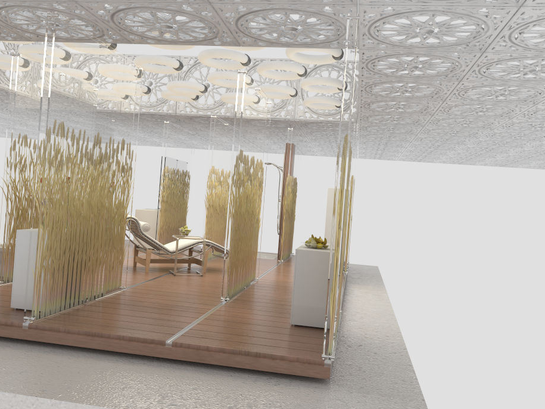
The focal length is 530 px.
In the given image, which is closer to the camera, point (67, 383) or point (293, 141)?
point (67, 383)

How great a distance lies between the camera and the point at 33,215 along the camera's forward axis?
14.4ft

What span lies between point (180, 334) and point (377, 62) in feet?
11.9

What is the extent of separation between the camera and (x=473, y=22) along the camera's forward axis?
4.48 meters

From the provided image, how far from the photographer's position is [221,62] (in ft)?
24.5

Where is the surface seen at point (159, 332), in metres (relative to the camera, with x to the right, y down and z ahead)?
(-0.94, 1.07, 4.39)

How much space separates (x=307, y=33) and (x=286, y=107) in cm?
543

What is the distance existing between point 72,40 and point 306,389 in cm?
353

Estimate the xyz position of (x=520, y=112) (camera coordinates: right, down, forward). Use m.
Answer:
(3.76, -1.40, 8.05)

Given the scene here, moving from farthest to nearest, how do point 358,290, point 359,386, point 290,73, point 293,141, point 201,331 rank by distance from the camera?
1. point 293,141
2. point 358,290
3. point 290,73
4. point 201,331
5. point 359,386

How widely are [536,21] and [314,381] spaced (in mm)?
3402

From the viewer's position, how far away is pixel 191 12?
4714 millimetres

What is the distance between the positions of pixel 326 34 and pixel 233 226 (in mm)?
2267

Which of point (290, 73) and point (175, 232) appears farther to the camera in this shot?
point (175, 232)

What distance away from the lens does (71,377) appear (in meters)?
3.67

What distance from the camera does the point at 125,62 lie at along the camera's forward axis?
5714 millimetres

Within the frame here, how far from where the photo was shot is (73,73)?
15.4ft

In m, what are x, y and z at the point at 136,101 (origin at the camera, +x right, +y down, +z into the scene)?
(-1.57, -1.18, 6.06)

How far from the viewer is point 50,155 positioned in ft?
14.6

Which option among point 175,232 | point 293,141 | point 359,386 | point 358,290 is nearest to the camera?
point 359,386

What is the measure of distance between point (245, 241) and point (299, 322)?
5.89 ft

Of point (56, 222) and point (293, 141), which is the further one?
point (293, 141)

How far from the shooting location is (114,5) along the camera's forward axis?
15.3 feet
